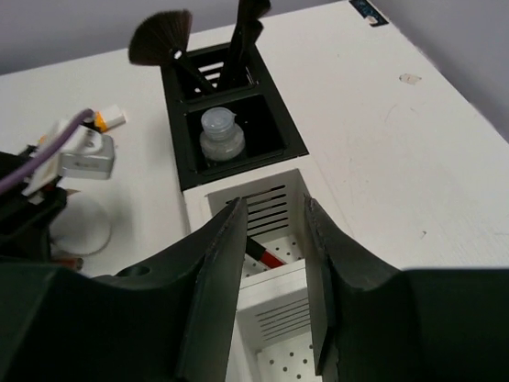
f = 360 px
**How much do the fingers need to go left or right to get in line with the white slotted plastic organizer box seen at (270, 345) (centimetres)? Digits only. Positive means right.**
-1.1

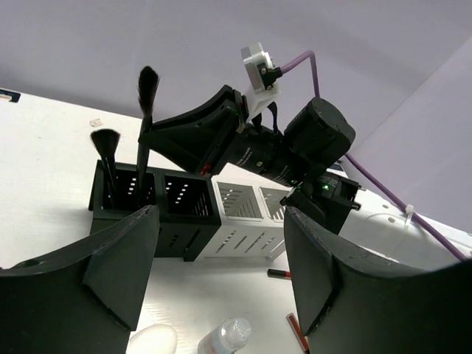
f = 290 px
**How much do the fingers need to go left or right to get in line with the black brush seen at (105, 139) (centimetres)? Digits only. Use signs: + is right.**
-17.3

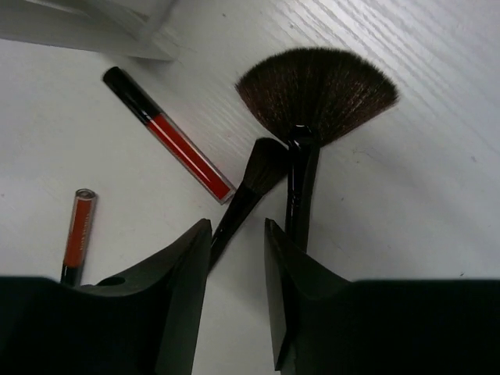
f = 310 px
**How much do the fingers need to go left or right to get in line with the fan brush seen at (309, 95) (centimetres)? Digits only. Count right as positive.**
3.7

